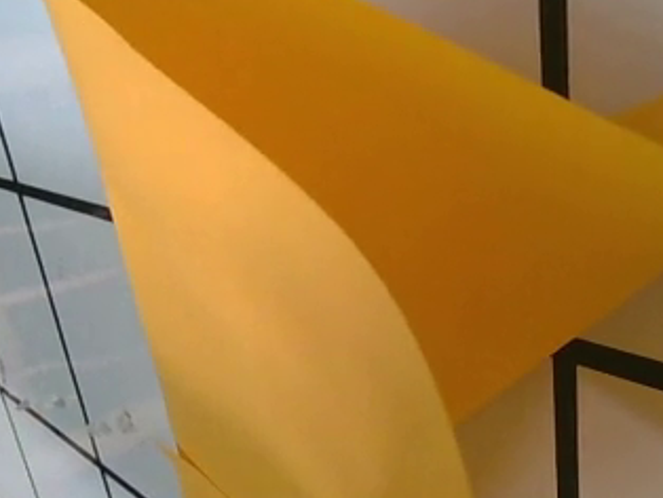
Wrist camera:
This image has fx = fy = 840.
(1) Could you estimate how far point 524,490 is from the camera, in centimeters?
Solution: Around 12.5 cm.
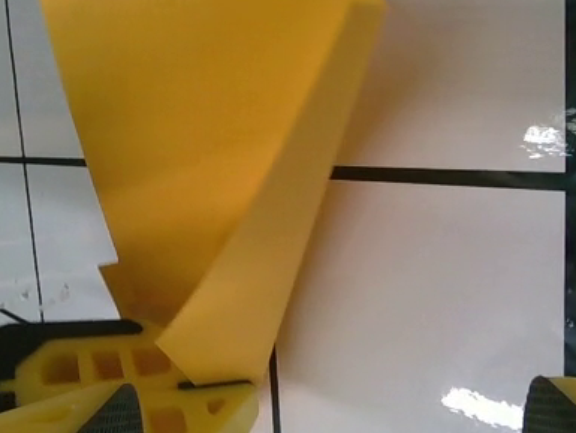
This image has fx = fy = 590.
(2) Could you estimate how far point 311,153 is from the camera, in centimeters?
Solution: Around 13.3 cm.
